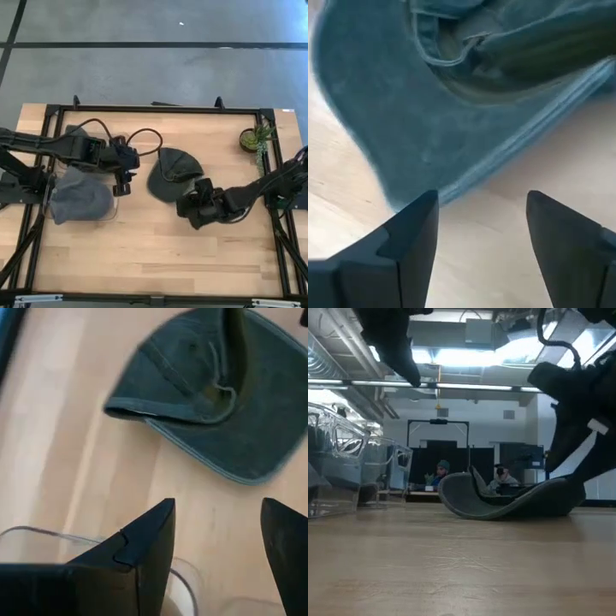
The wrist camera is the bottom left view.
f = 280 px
TCP vertical move in camera frame for the cap at pixel (x=216, y=394): Up.
the cap at pixel (x=216, y=394) distance along gripper axis: 22.4 cm.
